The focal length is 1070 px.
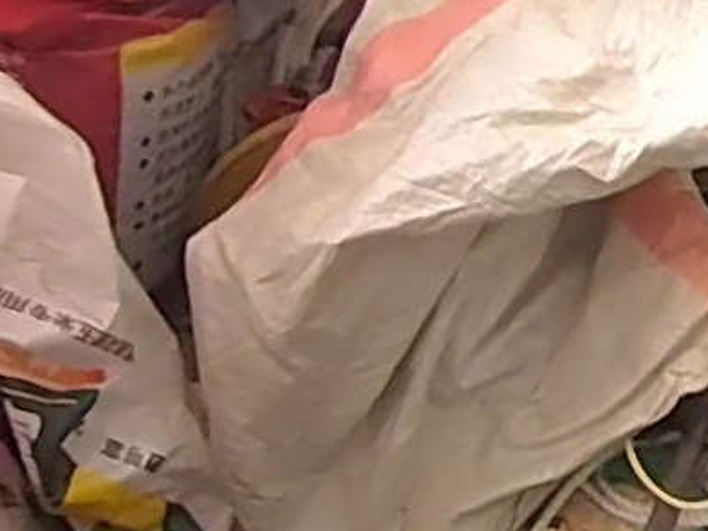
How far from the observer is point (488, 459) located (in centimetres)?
86.4

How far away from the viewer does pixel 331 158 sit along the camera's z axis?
82.1cm

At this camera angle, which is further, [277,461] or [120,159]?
[120,159]

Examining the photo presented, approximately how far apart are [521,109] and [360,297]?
186 mm

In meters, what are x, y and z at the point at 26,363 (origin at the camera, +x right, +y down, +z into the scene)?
(-0.238, 0.070, 0.830)

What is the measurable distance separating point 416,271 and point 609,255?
6.22 inches

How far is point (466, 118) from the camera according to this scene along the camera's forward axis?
0.748m

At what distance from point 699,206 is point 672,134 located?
11.6cm

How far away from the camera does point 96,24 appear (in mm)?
879

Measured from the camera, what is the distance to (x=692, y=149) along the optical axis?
0.685 metres

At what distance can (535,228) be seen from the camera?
847mm

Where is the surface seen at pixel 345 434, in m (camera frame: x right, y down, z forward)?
(-0.004, 0.134, 0.884)

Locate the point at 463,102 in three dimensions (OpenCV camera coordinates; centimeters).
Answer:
(8.0, -11.8, 76.4)

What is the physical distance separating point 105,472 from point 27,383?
9.4 centimetres

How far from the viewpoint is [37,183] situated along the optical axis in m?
0.716

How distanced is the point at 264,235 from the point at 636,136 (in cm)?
28.2

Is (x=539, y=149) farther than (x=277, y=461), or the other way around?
(x=277, y=461)

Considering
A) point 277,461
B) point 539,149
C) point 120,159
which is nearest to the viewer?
point 539,149

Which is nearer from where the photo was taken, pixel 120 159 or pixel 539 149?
pixel 539 149

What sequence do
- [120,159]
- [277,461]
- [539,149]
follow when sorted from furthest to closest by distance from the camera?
[120,159] → [277,461] → [539,149]

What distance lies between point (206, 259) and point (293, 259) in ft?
0.288

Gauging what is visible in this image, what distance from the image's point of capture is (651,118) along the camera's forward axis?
70.6cm

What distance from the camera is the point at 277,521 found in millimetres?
902
